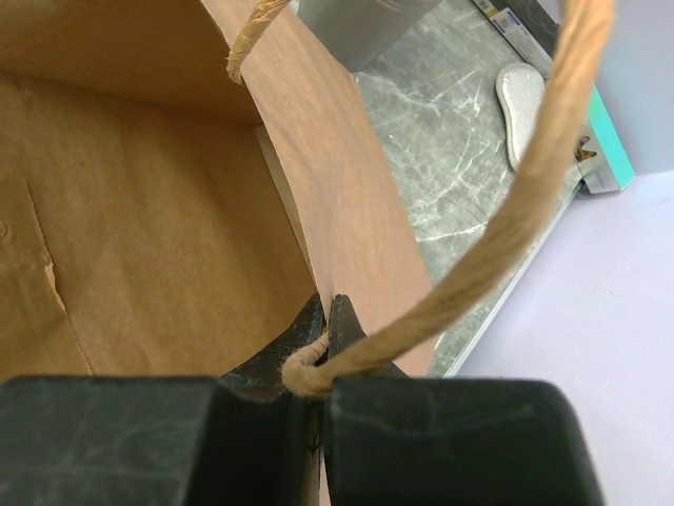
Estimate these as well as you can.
### what depth is the spot at (471,158) at
[A] 7.2 in [B] 21.6 in [C] 37.6 in [D] 12.5 in
[B]

### please estimate depth for the spot at (195,70)
[A] 45.4 in [B] 4.5 in [C] 9.8 in [D] 21.1 in
[C]

### Compared with the spot at (297,450), is the spot at (110,151) closer to the camera?
[A] No [B] Yes
[A]

### Can you measure the spot at (297,450) to the spot at (195,70)?
[A] 20.0 in [B] 41.0 in [C] 9.7 in [D] 4.7 in
[C]

### Judging by depth only, is the spot at (72,74) nearer to the viewer than the spot at (499,341)?
[A] Yes [B] No
[A]

### dist the spot at (110,151) to the spot at (72,74)?
[A] 1.8 in [B] 1.0 in [C] 0.5 in
[A]

### Kindly provide the distance between the spot at (499,341) and the spot at (159,140).
[A] 31.4 in [B] 19.5 in [C] 12.1 in [D] 7.5 in
[B]

### So how far away from us is the spot at (159,140) in this picture?
[A] 7.8 in [B] 11.4 in [C] 16.7 in [D] 5.4 in
[B]

